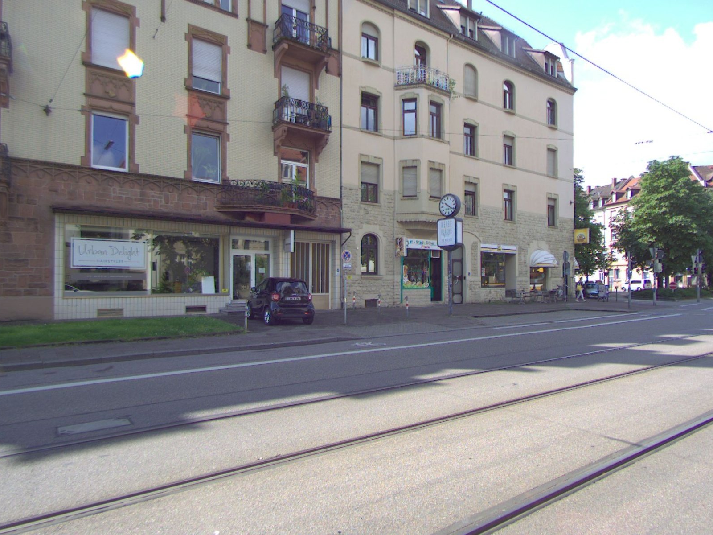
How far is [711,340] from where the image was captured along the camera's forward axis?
36.0 feet

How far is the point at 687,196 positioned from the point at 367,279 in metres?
38.5

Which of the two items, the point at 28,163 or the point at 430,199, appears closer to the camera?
the point at 28,163

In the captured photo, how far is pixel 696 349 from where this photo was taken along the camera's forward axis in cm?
960

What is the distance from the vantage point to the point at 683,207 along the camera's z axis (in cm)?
4500

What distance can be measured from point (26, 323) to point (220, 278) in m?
7.04

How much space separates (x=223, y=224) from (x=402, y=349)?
35.3 feet

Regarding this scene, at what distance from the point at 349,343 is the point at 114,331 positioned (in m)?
5.74

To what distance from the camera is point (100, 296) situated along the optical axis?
15.0 m

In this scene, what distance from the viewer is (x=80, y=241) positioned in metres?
14.6

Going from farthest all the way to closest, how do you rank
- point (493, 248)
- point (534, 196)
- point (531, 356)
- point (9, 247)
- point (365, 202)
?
point (534, 196)
point (493, 248)
point (365, 202)
point (9, 247)
point (531, 356)

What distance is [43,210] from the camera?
14.0 metres

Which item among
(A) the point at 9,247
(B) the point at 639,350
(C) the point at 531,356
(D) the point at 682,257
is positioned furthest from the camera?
(D) the point at 682,257

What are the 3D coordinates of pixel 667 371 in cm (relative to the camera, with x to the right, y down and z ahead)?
(498, 160, 722)

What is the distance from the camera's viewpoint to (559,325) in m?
15.4

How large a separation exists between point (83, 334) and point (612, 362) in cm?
1109

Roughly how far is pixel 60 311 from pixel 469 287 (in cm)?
2069

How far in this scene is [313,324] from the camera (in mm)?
14096

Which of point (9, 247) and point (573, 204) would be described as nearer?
point (9, 247)

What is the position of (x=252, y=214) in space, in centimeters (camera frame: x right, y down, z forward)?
(-435, -211, 1805)

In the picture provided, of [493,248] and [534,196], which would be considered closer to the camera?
[493,248]

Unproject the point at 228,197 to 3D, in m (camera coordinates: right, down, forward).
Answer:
(-5.22, -2.76, 17.73)

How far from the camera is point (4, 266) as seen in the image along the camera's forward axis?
1343 centimetres
